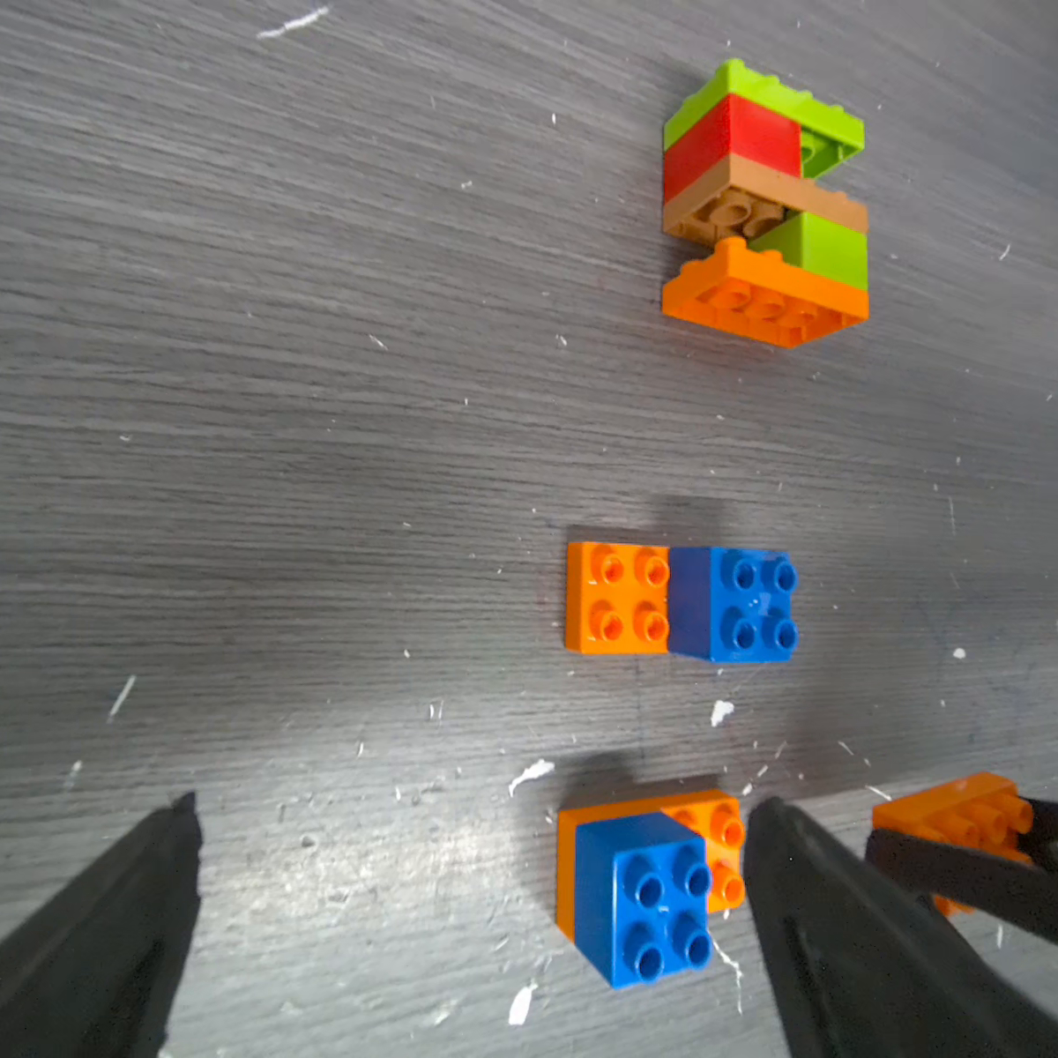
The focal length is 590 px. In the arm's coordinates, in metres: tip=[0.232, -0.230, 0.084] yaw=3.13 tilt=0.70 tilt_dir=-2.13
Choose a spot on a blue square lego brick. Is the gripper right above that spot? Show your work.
Blue square lego brick: at (644, 875)
Going straight down, the gripper lands at: (358, 740)
Error right in the image ≈ 0.066 m
Error up in the image ≈ -0.030 m
Image right, in the arm's axes = (cos(yaw), sin(yaw)) = (cos(3.13), sin(3.13)) = (-1.000, 0.012)
Image up, in the arm's axes = (-sin(yaw), cos(yaw)) = (-0.012, -1.000)
Move = error right × image right + error up × image up = 0.066 × (-1.000, 0.012) + (-0.030) × (-0.012, -1.000) = (-0.066, 0.031) m
New position = tip + move = (0.232, -0.230) + (-0.066, 0.031) = (0.166, -0.199) m
Distance to move = √((-0.066)² + 0.031²) = 0.073 m
Lined up (within 0.02 m)? 0.073 ≥ 0.02, so no
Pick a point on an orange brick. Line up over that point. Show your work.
Orange brick: at (709, 809)
Going straight down, the gripper lands at: (358, 740)
Error right in the image ≈ 0.111 m
Error up in the image ≈ -0.028 m
Image right, in the arm's axes = (cos(yaw), sin(yaw)) = (cos(3.13), sin(3.13)) = (-1.000, 0.012)
Image up, in the arm's axes = (-sin(yaw), cos(yaw)) = (-0.012, -1.000)
Move = error right × image right + error up × image up = 0.111 × (-1.000, 0.012) + (-0.028) × (-0.012, -1.000) = (-0.111, 0.029) m
New position = tip + move = (0.232, -0.230) + (-0.111, 0.029) = (0.121, -0.201) m
Distance to move = √((-0.111)² + 0.029²) = 0.115 m
Already lined up (within 0.02 m)? 0.115 ≥ 0.02, so no
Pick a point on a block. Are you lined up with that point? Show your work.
Block: at (615, 575)
Going straight down, the gripper lands at: (358, 740)
Error right in the image ≈ 0.075 m
Error up in the image ≈ 0.042 m
Image right, in the arm's axes = (cos(yaw), sin(yaw)) = (cos(3.13), sin(3.13)) = (-1.000, 0.012)
Image up, in the arm's axes = (-sin(yaw), cos(yaw)) = (-0.012, -1.000)
Move = error right × image right + error up × image up = 0.075 × (-1.000, 0.012) + 0.042 × (-0.012, -1.000) = (-0.076, -0.041) m
New position = tip + move = (0.232, -0.230) + (-0.076, -0.041) = (0.156, -0.271) m
Distance to move = √((-0.076)² + (-0.041)²) = 0.086 m
Lined up (within 0.02 m)? 0.086 ≥ 0.02, so no
